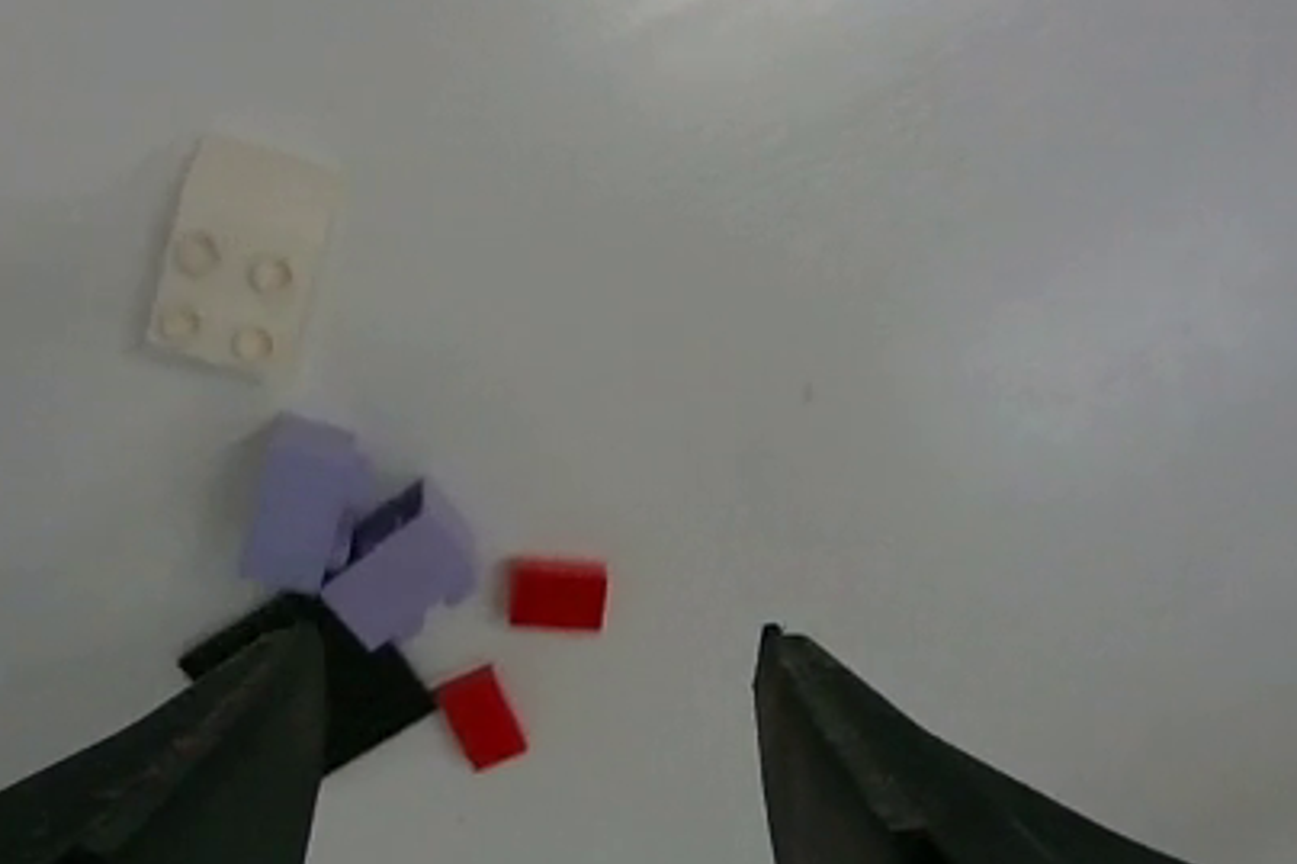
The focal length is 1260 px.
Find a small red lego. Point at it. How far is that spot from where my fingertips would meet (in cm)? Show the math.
Where the fingertips would meet: pixel (536, 662), depth ≈ 14.9 cm
Small red lego: pixel (476, 711), depth ≈ 32.5 cm
Forward = object depth − fingertip depth = 32.5 − 14.9 = 17.6 cm
Right of the fingertips ≈ -2.3 cm
Down from the fingertips ≈ 3.5 cm
Distance = √(forward² + right² + down²) = √(17.6² + (-2.3)² + 3.5²) = 18.1 cm
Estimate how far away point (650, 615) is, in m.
0.331
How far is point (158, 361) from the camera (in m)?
0.296
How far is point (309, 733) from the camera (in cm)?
14.5
